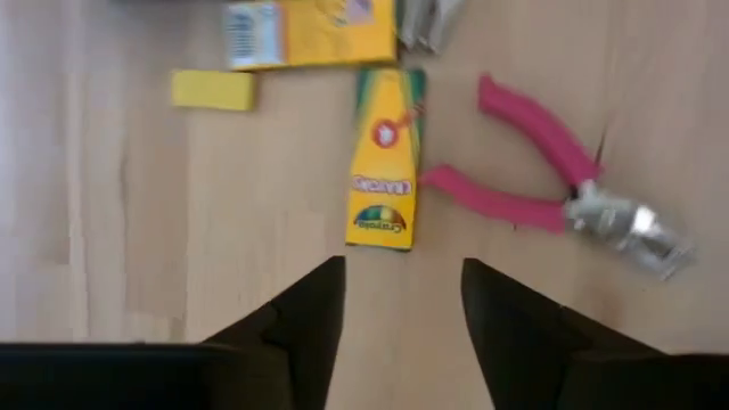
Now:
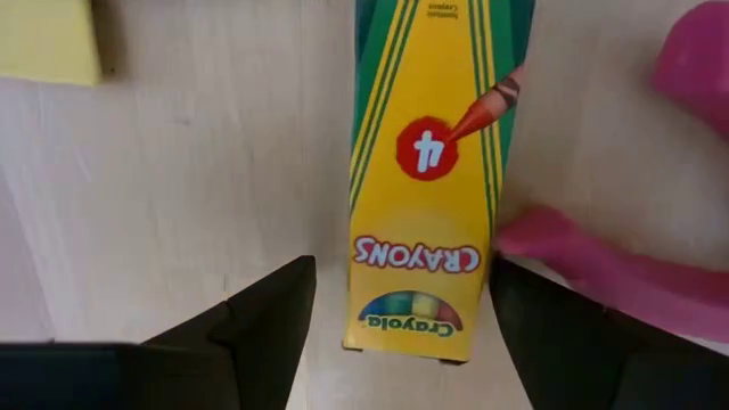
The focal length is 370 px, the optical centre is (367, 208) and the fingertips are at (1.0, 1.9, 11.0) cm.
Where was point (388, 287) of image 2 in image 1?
[369, 203]
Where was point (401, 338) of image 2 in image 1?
[375, 235]
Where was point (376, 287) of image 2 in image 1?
[362, 203]
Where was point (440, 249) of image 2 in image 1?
[392, 182]
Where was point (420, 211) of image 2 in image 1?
[383, 162]
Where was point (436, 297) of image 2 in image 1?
[392, 209]
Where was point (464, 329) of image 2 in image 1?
[407, 228]
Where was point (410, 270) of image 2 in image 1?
[379, 193]
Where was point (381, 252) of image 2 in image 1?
[364, 183]
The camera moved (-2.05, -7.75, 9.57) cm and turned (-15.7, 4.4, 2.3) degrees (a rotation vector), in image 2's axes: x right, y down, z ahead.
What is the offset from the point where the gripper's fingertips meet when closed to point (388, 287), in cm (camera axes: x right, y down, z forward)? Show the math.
Match in image 1: (369, 203)
Lens distortion: small
With the camera's turn undone = (369, 203) rotated by (15.7, -4.4, -2.3) degrees = (338, 99)
Shift in y = 99 - 287 = -188 px
Pixels from centre = 99 - 208 = -109 px
Depth = (focal length * move down - pixels from centre * move ahead) / shift = (370 * (-7.75) - (-109) * 9.57) / (-188) = (-2867.5 - (-1043.13)) / (-188) = -1824.37 / (-188) = 9.7 cm
Right of the camera = (x - centre x) * depth / focal length = (388 - 367) * 9.7 / 370 = 0.6 cm
Down from the camera = (y - centre y) * depth / focal length = (287 - 208) * 9.7 / 370 = 2.1 cm
Offset = (right, down, depth) - fingertips = (0.6, 2.1, 9.7) - (1.0, 1.9, 11.0) = (-0.4, 0.2, -1.3) cm
Would the fingertips close on that exact spot? yes
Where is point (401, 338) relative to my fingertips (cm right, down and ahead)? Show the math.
Match in image 1: (375, 235)
Lens distortion: small
With the camera's turn undone = (375, 235) rotated by (15.7, -4.4, -2.3) degrees = (345, 133)
Shift in y = 133 - 338 = -205 px
Pixels from centre = 133 - 208 = -75 px
Depth = (focal length * move down - pixels from centre * move ahead) / shift = (370 * (-7.75) - (-75) * 9.57) / (-205) = (-2867.5 - (-717.75)) / (-205) = -2149.75 / (-205) = 10.5 cm
Right of the camera = (x - centre x) * depth / focal length = (401 - 367) * 10.5 / 370 = 1.0 cm
Down from the camera = (y - centre y) * depth / focal length = (338 - 208) * 10.5 / 370 = 3.7 cm
Offset = (right, down, depth) - fingertips = (1.0, 3.7, 10.5) - (1.0, 1.9, 11.0) = (0.0, 1.8, -0.5) cm
Would the fingertips close on that exact spot? maybe
